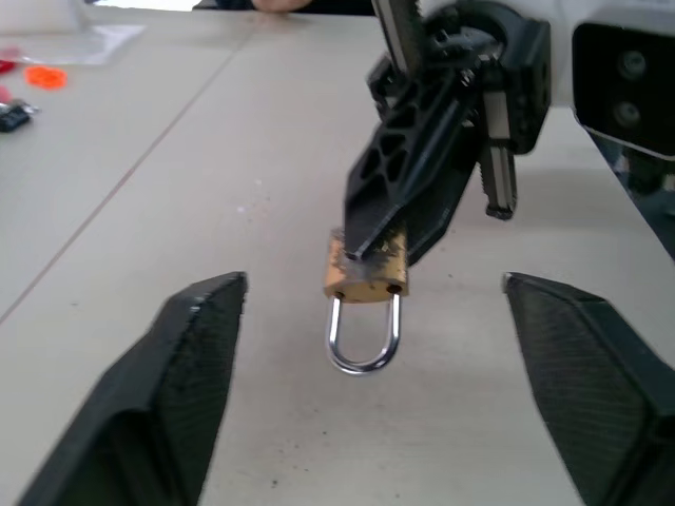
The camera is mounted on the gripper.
What's the depth to pixel x=439, y=78? (in inches) Round it.
Answer: Relative to the camera, pixel x=439, y=78 sits at a depth of 5 inches.
Could you estimate how far the brass padlock is from the camera? (in inches) Round it.
Answer: The brass padlock sits 4 inches from the camera.
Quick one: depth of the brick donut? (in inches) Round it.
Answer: I can't spot any brick donut.
